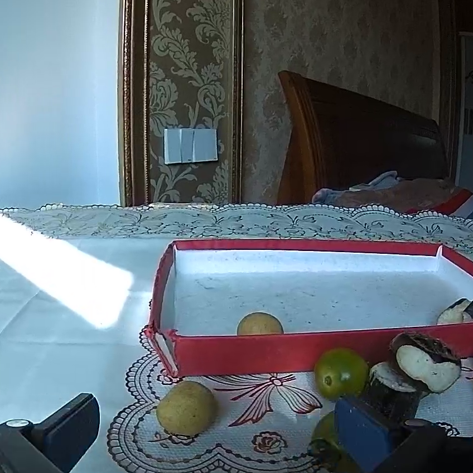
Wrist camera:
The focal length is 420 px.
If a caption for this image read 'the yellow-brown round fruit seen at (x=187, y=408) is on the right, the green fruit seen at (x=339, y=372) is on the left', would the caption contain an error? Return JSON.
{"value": "yes"}
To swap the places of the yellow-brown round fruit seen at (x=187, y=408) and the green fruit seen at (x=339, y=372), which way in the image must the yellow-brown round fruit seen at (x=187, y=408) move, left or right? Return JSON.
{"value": "right"}
